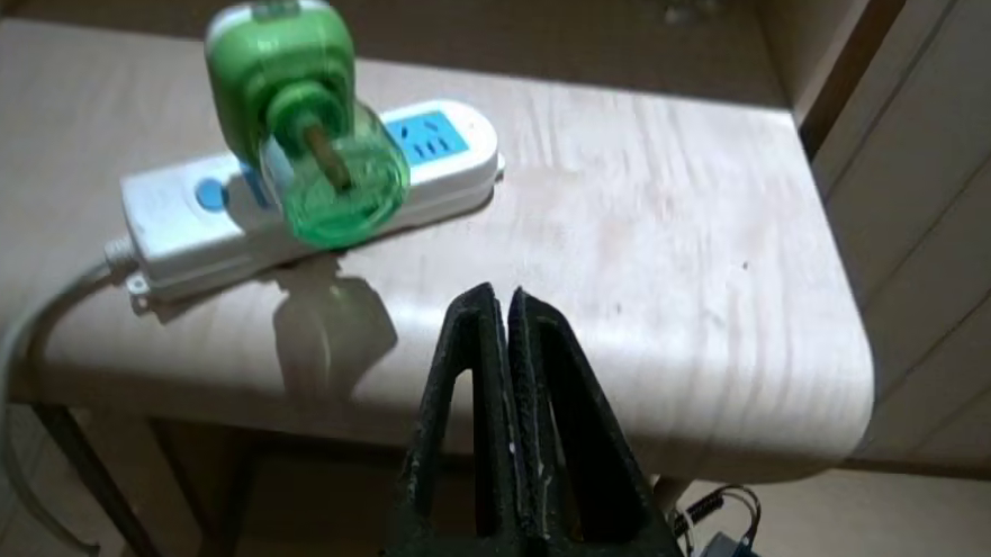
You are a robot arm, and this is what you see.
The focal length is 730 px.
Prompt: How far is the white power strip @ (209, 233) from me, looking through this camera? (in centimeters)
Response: Looks like 29.9 cm.

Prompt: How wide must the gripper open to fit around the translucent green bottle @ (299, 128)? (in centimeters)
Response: About 4.9 cm.

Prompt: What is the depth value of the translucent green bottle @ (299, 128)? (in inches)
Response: The camera is 10.0 in from the translucent green bottle @ (299, 128).

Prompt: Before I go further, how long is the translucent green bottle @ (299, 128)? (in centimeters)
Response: It's 8.8 cm long.

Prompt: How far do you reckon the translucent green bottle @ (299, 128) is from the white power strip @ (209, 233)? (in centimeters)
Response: Around 7.1 cm, point to point.

